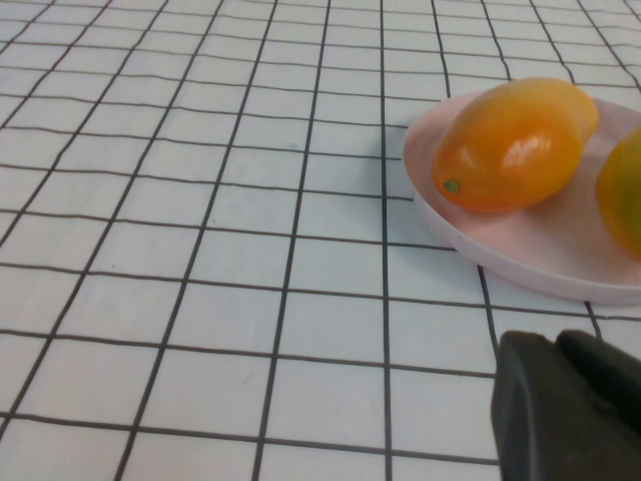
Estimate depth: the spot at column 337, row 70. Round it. About 46 cm
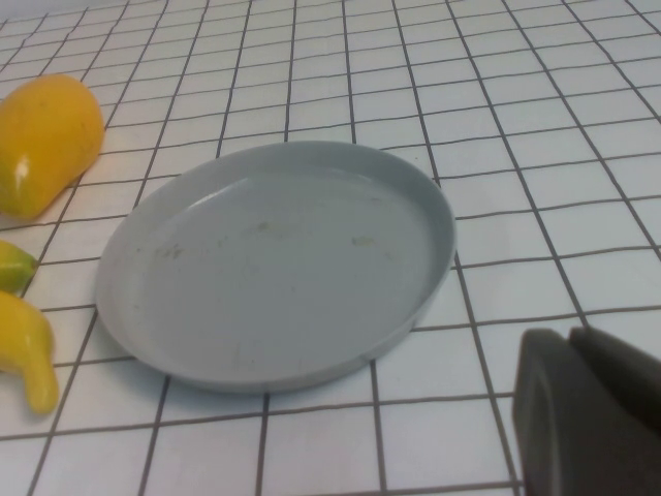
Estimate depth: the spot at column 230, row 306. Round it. About 34 cm
